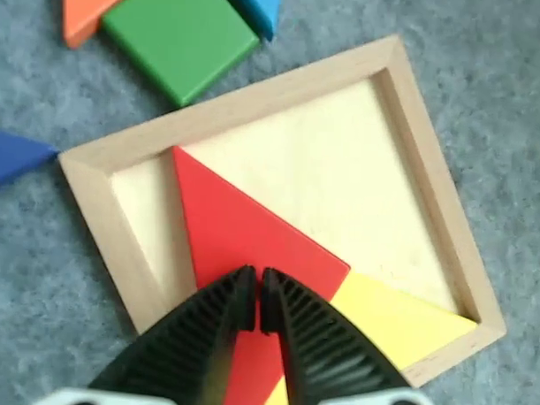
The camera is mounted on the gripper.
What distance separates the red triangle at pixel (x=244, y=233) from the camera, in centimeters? Depth: 12.6 cm.
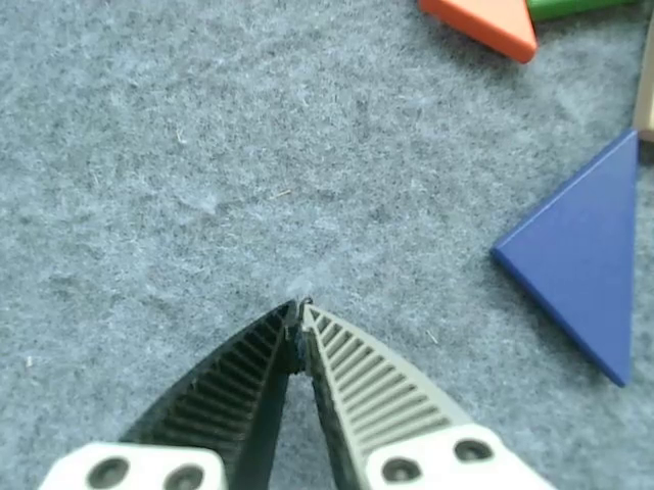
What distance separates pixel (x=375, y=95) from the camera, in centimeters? Depth: 13.4 cm.
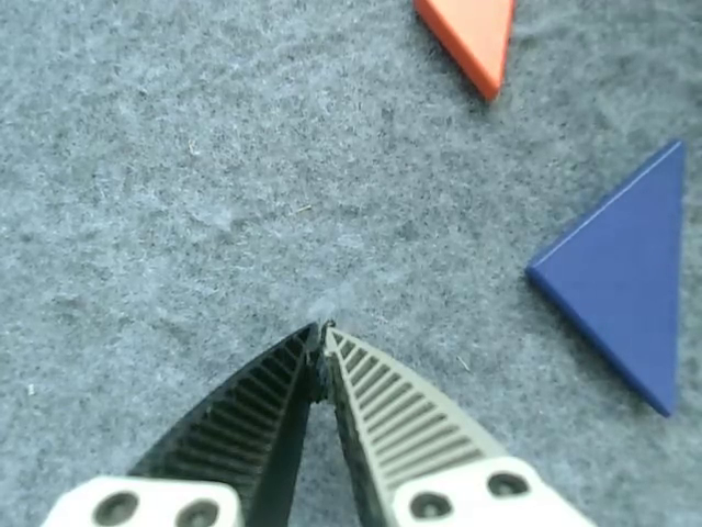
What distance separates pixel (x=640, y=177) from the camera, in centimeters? Depth: 11.8 cm.
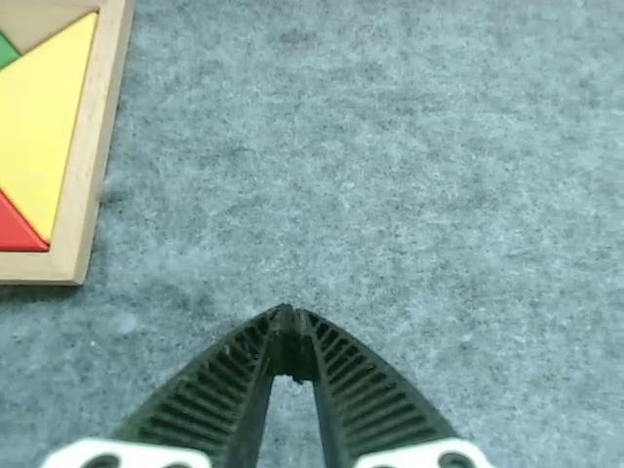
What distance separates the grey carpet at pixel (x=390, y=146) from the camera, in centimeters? Depth: 17.3 cm.
